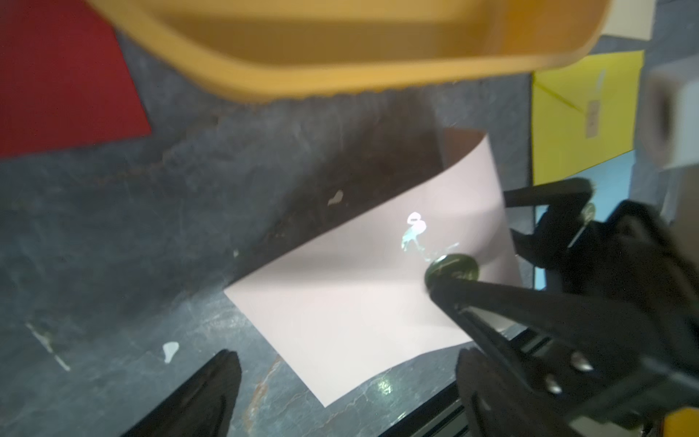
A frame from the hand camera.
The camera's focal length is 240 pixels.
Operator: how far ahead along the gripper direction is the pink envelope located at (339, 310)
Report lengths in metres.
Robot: 0.040 metres
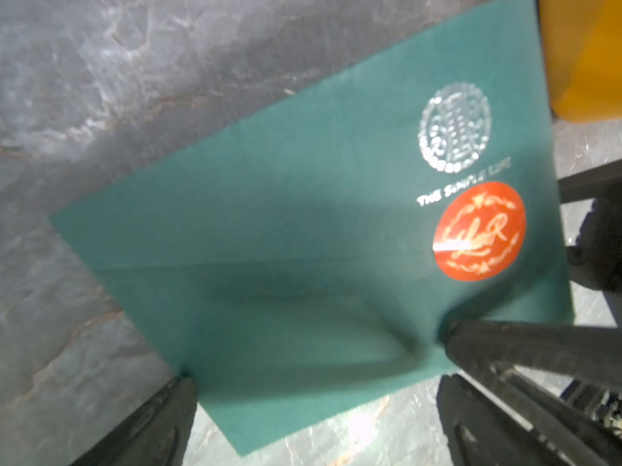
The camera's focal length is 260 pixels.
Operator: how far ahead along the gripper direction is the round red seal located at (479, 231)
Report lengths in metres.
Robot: 0.019 metres
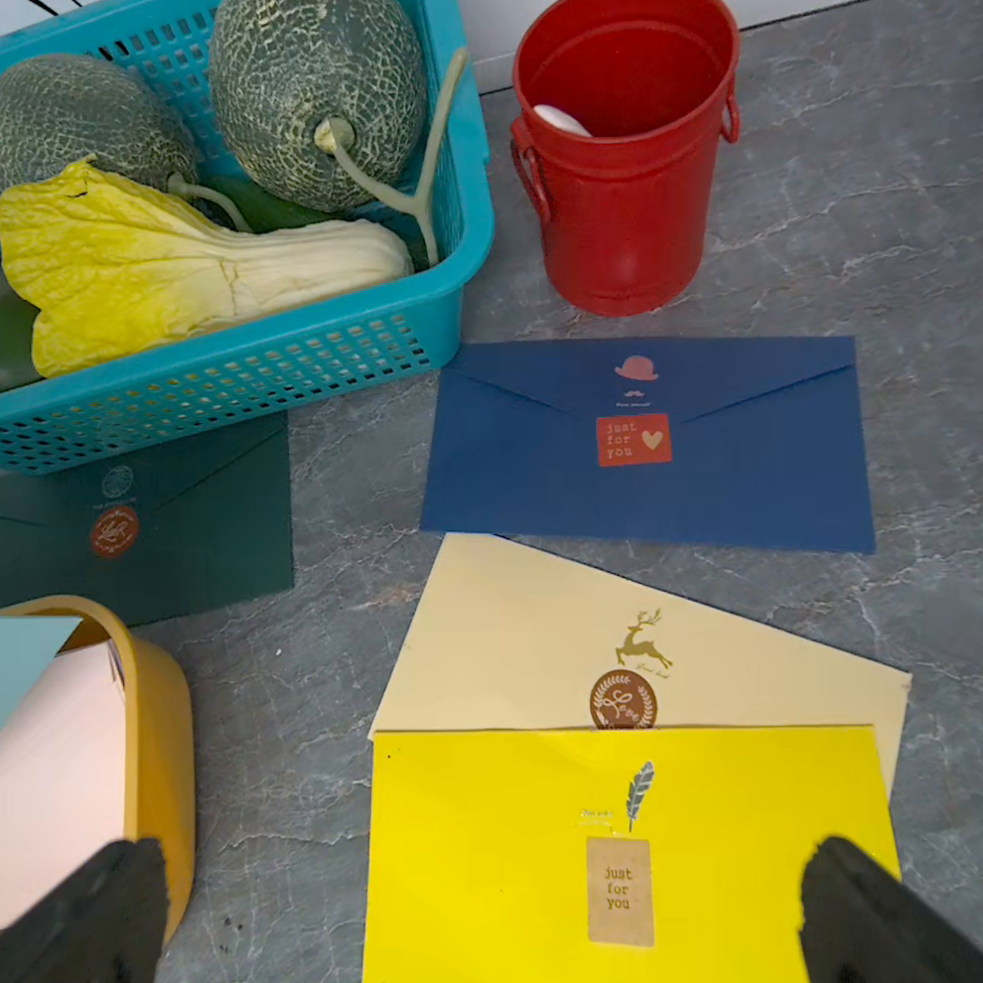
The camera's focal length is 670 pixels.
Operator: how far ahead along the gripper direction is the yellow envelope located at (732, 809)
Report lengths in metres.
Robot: 0.136 metres
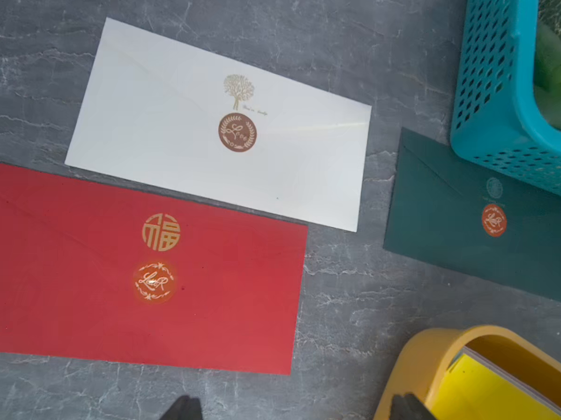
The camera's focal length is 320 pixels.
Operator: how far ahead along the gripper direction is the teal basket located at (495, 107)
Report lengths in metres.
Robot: 0.182 metres
